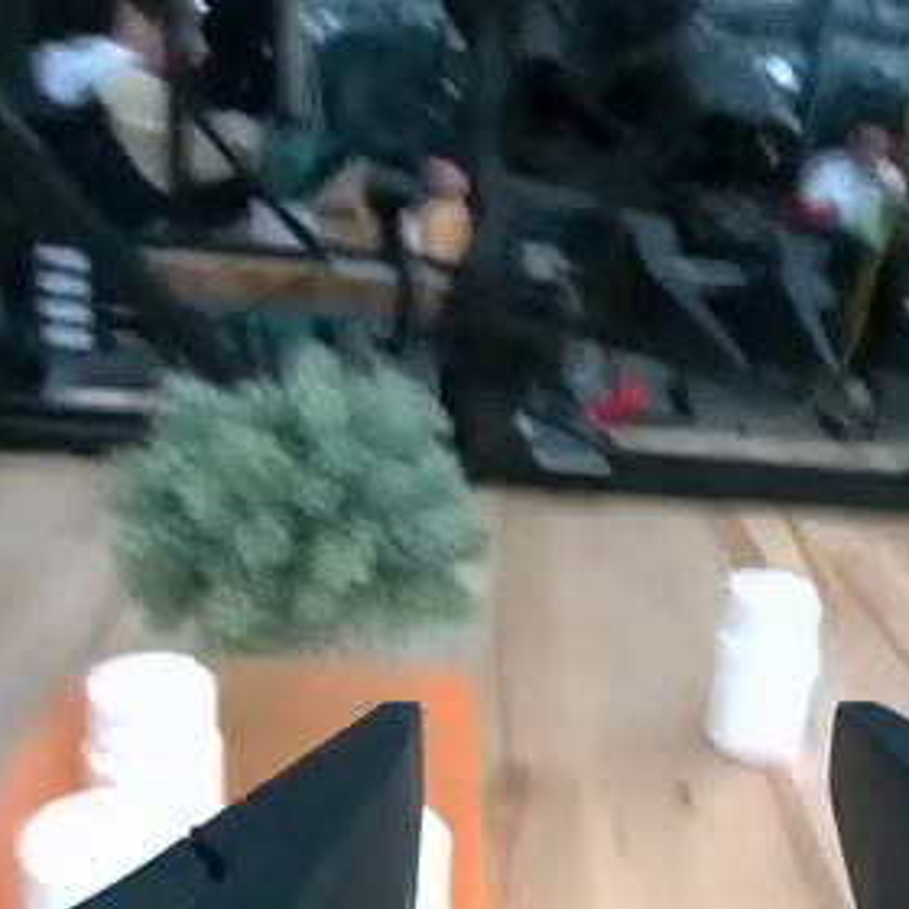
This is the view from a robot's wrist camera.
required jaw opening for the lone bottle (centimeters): 4
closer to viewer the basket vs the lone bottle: basket
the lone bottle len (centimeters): 8
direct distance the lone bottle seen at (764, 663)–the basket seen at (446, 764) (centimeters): 16
